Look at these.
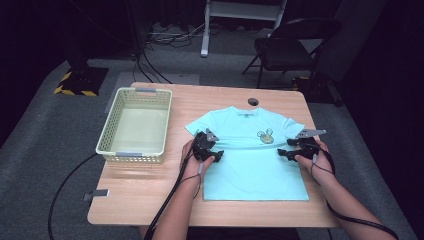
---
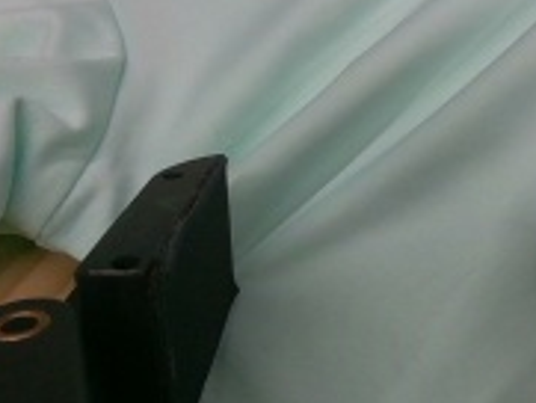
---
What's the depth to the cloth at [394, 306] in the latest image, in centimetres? 9.2
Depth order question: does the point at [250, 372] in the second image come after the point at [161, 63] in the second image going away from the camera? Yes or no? no
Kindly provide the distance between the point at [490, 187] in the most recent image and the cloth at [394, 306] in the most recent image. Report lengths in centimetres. 2.6
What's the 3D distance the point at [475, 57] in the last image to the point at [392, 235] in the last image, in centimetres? 4.0
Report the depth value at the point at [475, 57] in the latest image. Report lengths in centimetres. 11.4
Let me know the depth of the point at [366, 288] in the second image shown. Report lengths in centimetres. 9.4
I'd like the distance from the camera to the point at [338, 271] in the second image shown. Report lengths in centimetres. 9.6
